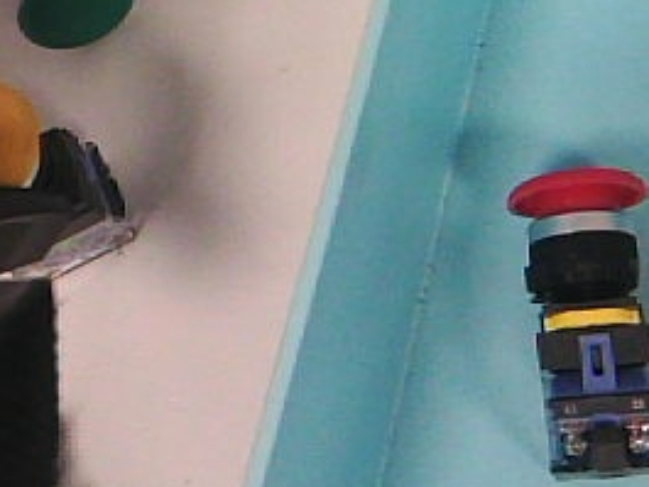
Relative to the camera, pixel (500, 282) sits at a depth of 36 centimeters.
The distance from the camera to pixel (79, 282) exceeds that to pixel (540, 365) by 7 centimeters.
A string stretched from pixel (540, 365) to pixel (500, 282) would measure 5 centimeters.
